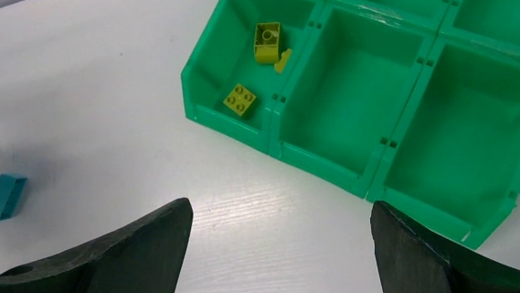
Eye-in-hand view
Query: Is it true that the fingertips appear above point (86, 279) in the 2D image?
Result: yes
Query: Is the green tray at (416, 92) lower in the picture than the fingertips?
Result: no
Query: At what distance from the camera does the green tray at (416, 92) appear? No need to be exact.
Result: 35 centimetres
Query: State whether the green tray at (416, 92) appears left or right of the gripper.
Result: right
